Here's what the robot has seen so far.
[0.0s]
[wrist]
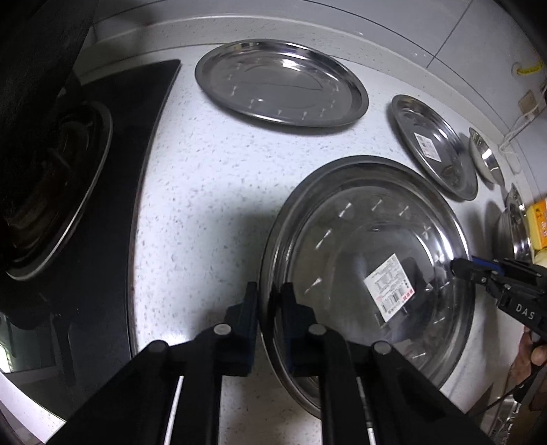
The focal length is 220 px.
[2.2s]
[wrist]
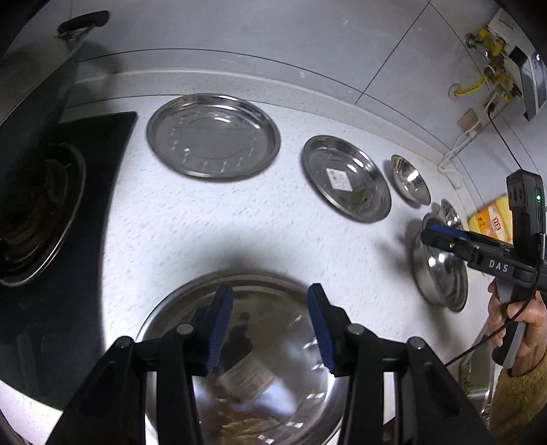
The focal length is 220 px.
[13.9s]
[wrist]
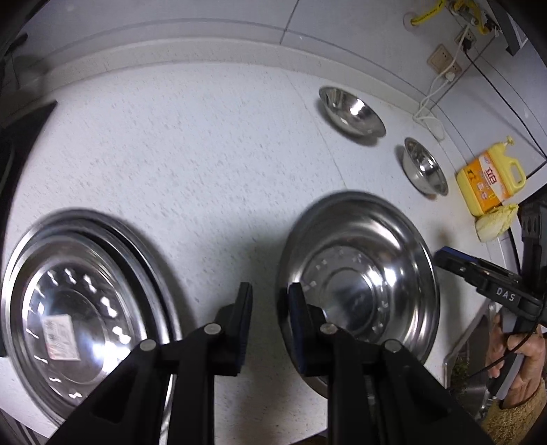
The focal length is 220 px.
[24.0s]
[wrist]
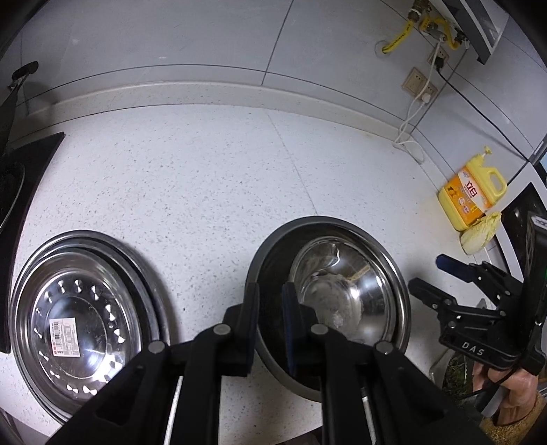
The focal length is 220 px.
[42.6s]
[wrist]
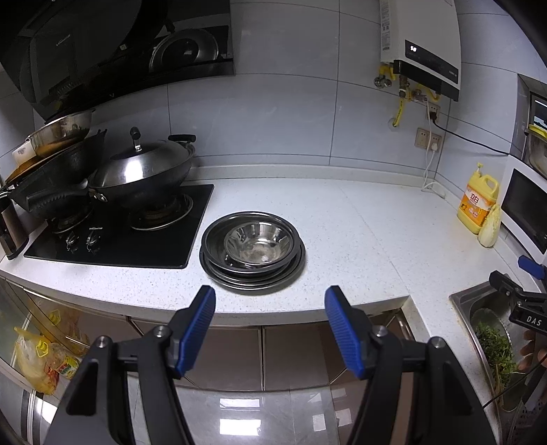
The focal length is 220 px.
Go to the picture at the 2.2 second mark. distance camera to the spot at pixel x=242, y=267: 0.225 m
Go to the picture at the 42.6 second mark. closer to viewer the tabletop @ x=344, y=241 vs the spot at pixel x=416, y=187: the tabletop @ x=344, y=241
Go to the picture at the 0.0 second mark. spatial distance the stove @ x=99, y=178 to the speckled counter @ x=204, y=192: 0.111 m
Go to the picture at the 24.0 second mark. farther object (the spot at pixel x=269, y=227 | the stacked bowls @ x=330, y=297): the spot at pixel x=269, y=227
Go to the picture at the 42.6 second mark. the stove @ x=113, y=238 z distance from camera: 0.466 m
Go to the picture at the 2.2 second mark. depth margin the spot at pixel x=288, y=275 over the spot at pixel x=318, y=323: 0.147 m
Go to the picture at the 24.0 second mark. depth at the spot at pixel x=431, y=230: 0.403 m
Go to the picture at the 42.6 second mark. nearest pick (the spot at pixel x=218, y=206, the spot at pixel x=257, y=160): the spot at pixel x=218, y=206
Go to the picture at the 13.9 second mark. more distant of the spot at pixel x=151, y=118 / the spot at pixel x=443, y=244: the spot at pixel x=443, y=244
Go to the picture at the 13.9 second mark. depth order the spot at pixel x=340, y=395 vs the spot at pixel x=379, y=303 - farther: the spot at pixel x=379, y=303
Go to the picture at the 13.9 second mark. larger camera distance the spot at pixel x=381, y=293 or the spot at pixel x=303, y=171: the spot at pixel x=303, y=171
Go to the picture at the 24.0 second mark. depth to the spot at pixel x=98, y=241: 0.164 m
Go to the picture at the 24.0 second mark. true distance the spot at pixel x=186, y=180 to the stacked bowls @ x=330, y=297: 0.230 m
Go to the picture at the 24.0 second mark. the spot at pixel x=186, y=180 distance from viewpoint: 0.266 m
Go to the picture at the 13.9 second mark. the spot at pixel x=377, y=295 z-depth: 0.189 m
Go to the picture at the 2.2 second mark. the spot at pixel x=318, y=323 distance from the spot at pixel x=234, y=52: 0.387 m
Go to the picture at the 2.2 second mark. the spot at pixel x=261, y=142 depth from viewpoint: 0.313 m
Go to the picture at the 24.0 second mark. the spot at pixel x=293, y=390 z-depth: 0.120 m
